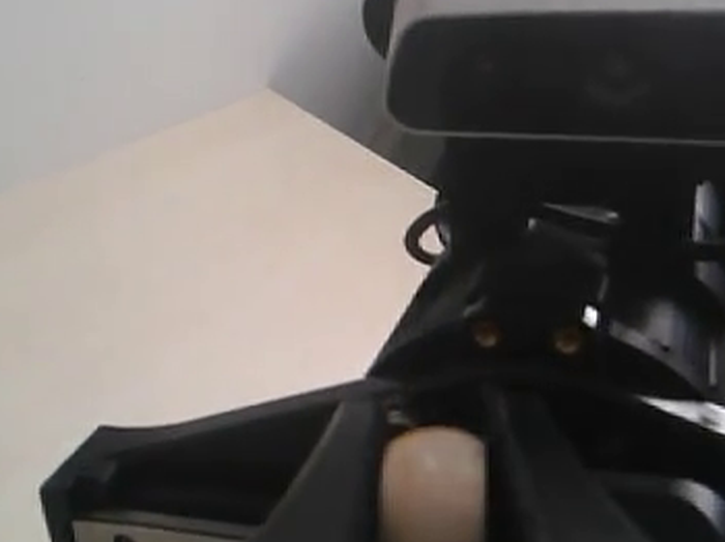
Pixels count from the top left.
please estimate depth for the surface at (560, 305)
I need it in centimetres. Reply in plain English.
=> The estimated depth of the surface at (560, 305) from the camera is 15.2cm.
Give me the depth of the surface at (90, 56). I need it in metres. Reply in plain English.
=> From the lens, the surface at (90, 56) is about 0.648m away.
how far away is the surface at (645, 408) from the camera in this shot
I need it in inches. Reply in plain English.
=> In camera coordinates, the surface at (645, 408) has a depth of 5.7in.
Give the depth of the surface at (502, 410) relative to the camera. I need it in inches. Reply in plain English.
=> From the lens, the surface at (502, 410) is about 4.4in away.
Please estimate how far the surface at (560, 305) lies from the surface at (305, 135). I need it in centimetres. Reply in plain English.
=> The vector from the surface at (560, 305) to the surface at (305, 135) has a length of 83.7cm.
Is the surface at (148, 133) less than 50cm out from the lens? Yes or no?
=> No
